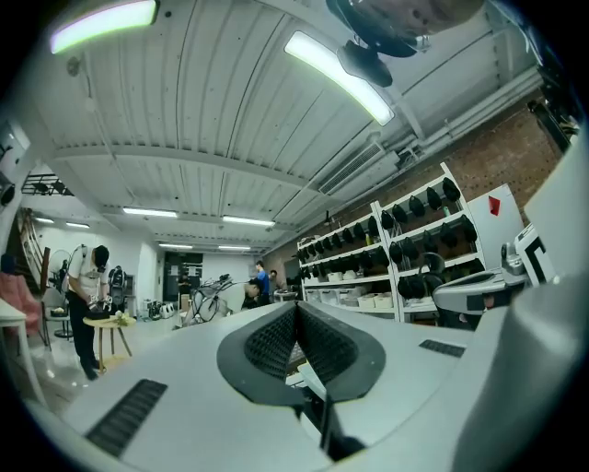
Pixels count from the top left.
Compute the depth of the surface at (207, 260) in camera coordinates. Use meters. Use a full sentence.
The camera is separated from the surface at (207, 260) by 4.472 m.
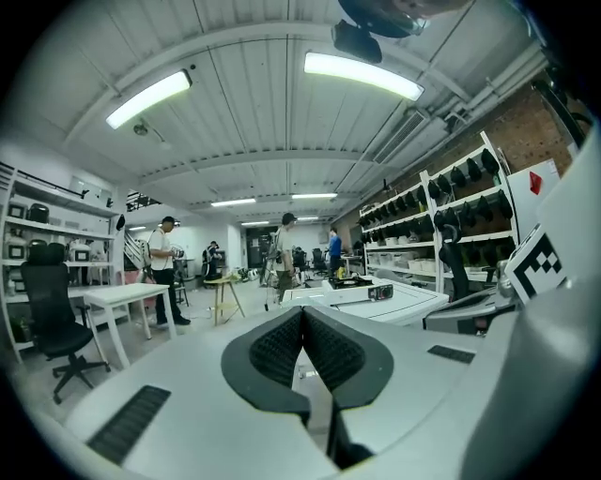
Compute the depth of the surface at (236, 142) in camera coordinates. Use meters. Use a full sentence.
The camera is separated from the surface at (236, 142) by 2.020 m.
